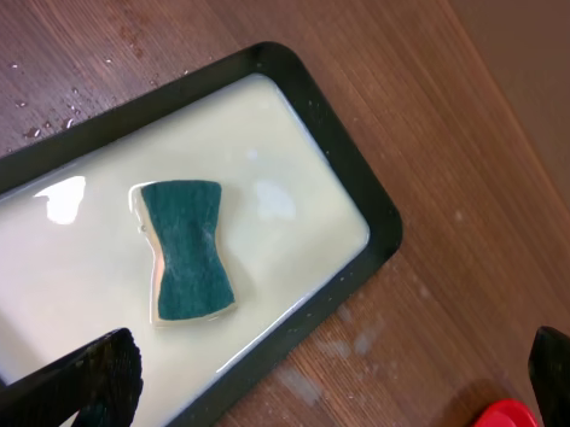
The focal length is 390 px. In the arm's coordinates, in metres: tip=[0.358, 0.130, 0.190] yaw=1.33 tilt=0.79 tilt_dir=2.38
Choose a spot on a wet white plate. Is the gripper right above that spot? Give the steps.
Wet white plate: pixel (51, 252)
Going straight down, the gripper lands at: (209, 314)
Error right in the image ≈ -0.091 m
Error up in the image ≈ 0.036 m
Image right, in the arm's axes = (cos(yaw), sin(yaw)) = (cos(1.33), sin(1.33)) = (0.238, 0.971)
Image up, in the arm's axes = (-sin(yaw), cos(yaw)) = (-0.971, 0.238)
Move = error right · image right + error up · image up = -0.091 · (0.238, 0.971) + 0.036 · (-0.971, 0.238) = (-0.057, -0.080) m
Target = tip + move = (0.358, 0.130) + (-0.057, -0.080) = (0.301, 0.050) m
Distance to move = √((-0.057)² + (-0.080)²) = 0.098 m
Lined up (within 0.02 m)? 0.098 ≥ 0.02, so no
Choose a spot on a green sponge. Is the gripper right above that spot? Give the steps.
Green sponge: pixel (182, 199)
Going straight down, the gripper lands at: (209, 314)
Error right in the image ≈ -0.022 m
Error up in the image ≈ 0.071 m
Image right, in the arm's axes = (cos(yaw), sin(yaw)) = (cos(1.33), sin(1.33)) = (0.238, 0.971)
Image up, in the arm's axes = (-sin(yaw), cos(yaw)) = (-0.971, 0.238)
Move = error right · image right + error up · image up = -0.022 · (0.238, 0.971) + 0.071 · (-0.971, 0.238) = (-0.074, -0.004) m
Target = tip + move = (0.358, 0.130) + (-0.074, -0.004) = (0.284, 0.126) m
Distance to move = √((-0.074)² + (-0.004)²) = 0.074 m
Lined up (within 0.02 m)? 0.074 ≥ 0.02, so no
